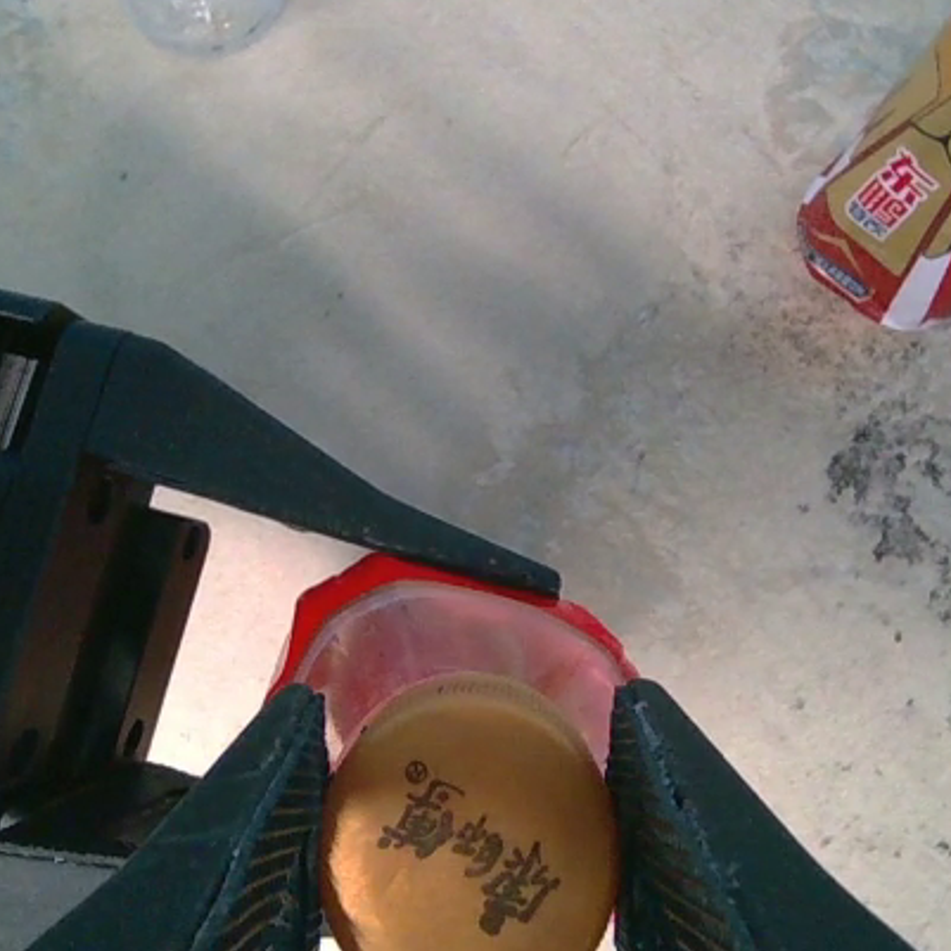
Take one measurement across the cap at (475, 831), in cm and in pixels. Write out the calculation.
Actual size ≈ 2.7 cm
Endpoints: (326, 831), (615, 831)
Size in the image = 615 − 326 = 289 px
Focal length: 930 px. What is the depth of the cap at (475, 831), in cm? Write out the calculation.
Distance = focal length × actual size / size in the image = 930 × 2.7 / 289 = 8.7 cm
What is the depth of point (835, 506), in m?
0.320
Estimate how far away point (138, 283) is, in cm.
33.9
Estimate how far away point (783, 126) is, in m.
0.355
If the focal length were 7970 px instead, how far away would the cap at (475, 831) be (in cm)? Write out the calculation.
Distance = focal length × actual size / size in the image = 7970 × 2.7 / 289 = 74.5 cm
